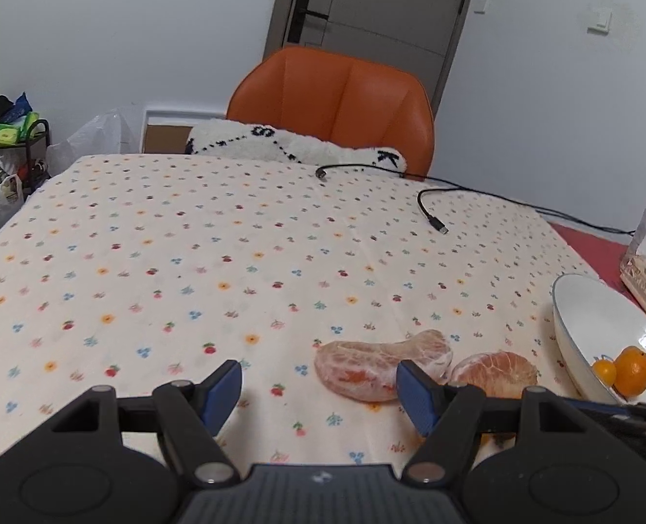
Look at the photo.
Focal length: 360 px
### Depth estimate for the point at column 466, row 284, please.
About 30.7 cm from the camera.

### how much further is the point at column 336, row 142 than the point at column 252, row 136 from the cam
Just about 12.2 cm.

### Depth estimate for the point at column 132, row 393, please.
Somewhere near 15.3 cm.

